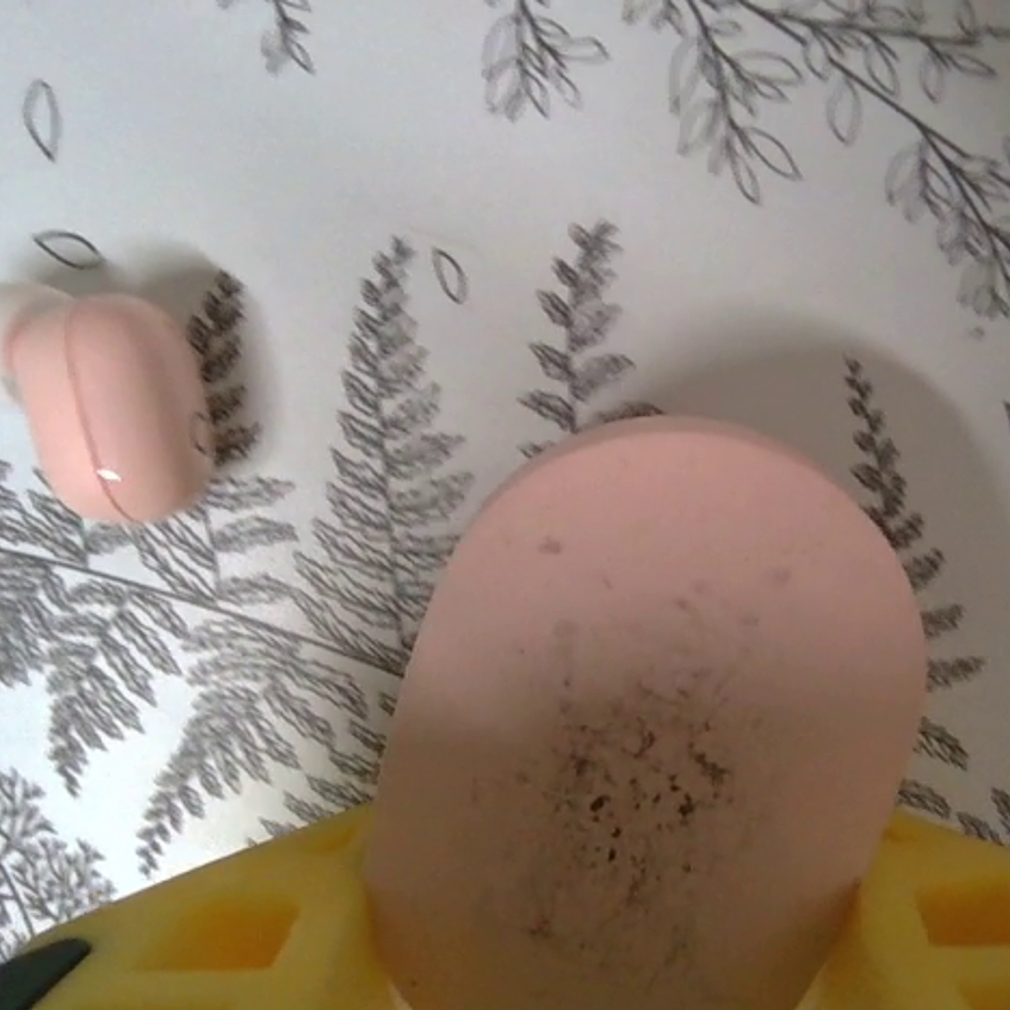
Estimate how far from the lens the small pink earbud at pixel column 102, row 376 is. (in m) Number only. 0.074
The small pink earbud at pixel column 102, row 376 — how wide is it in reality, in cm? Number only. 1.6
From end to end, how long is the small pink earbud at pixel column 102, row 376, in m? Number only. 0.026
